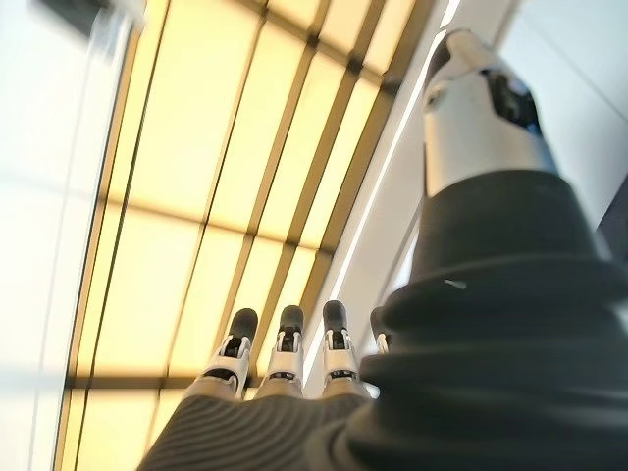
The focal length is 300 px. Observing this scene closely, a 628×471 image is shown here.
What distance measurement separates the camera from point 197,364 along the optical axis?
1047mm

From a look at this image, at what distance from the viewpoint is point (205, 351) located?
1041 millimetres

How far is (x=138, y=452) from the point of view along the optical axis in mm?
1060

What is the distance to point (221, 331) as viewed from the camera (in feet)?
3.404
